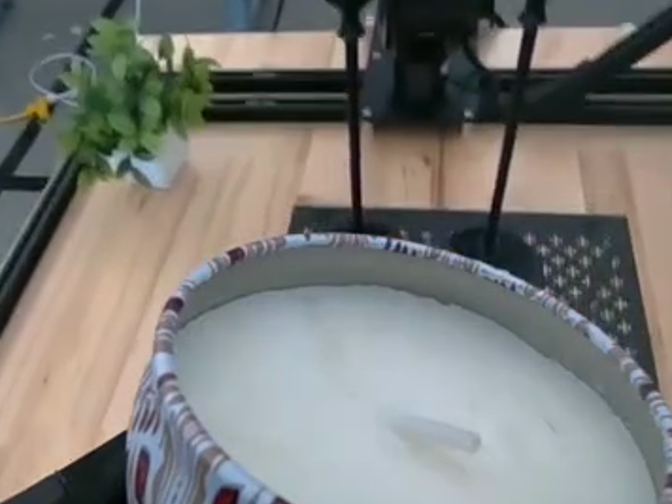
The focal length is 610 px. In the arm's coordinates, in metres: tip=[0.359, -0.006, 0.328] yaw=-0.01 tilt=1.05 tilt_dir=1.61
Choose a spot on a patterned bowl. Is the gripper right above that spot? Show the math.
Patterned bowl: pixel (408, 452)
Where the gripper would land: (374, 429)
Offset right in the picture ≈ 0.004 m
Offset up in the picture ≈ -0.017 m
Picture right, in the arm's axes = (cos(yaw), sin(yaw)) = (cos(-0.01), sin(-0.01)) = (1.000, -0.010)
Picture up, in the arm's axes = (-sin(yaw), cos(yaw)) = (0.010, 1.000)
Move = offset right × picture right + offset up × picture up = 0.004 × (1.000, -0.010) + (-0.017) × (0.010, 1.000) = (0.004, -0.017) m
New position = tip + move = (0.359, -0.006) + (0.004, -0.017) = (0.363, -0.023) m
Length of the move = √(0.004² + (-0.017)²) = 0.017 m
Lined up (within 0.02 m)? 0.017 < 0.02, so yes
